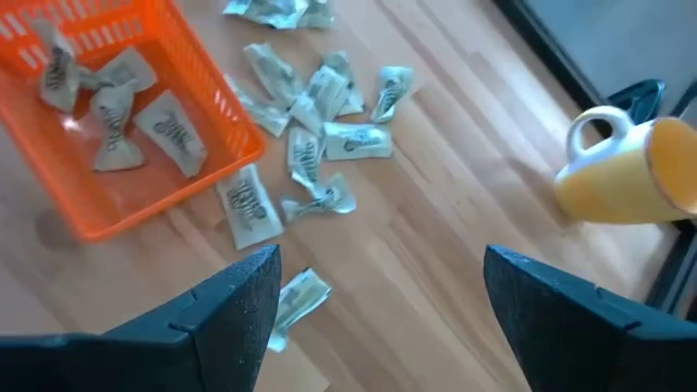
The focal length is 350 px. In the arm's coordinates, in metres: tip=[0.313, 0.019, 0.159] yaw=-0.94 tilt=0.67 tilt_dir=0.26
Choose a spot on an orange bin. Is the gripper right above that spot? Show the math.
Orange bin: at (105, 200)
Spot straight below the gripper: (305, 277)
Error right in the image ≈ -0.138 m
Error up in the image ≈ 0.048 m
Image right, in the arm's axes = (cos(yaw), sin(yaw)) = (cos(-0.94), sin(-0.94)) = (0.590, -0.808)
Image up, in the arm's axes = (-sin(yaw), cos(yaw)) = (0.808, 0.590)
Move = error right × image right + error up × image up = -0.138 × (0.590, -0.808) + 0.048 × (0.808, 0.590) = (-0.043, 0.140) m
Goal = tip + move = (0.313, 0.019) + (-0.043, 0.140) = (0.270, 0.159) m
Length of the move = √((-0.043)² + 0.140²) = 0.146 m
Lined up (within 0.02 m)? 0.146 ≥ 0.02, so no
